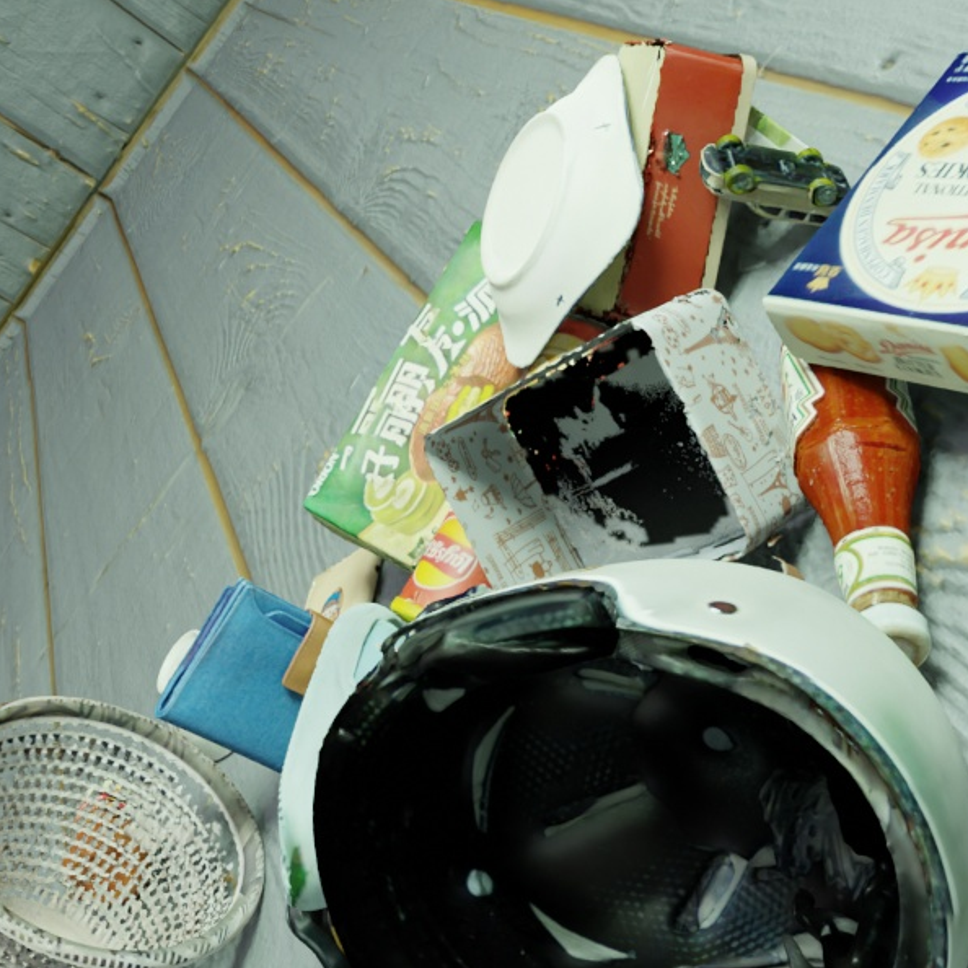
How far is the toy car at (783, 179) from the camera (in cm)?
86.9
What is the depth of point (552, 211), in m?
0.904
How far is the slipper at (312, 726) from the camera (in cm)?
86.2
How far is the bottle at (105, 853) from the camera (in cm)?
116.6
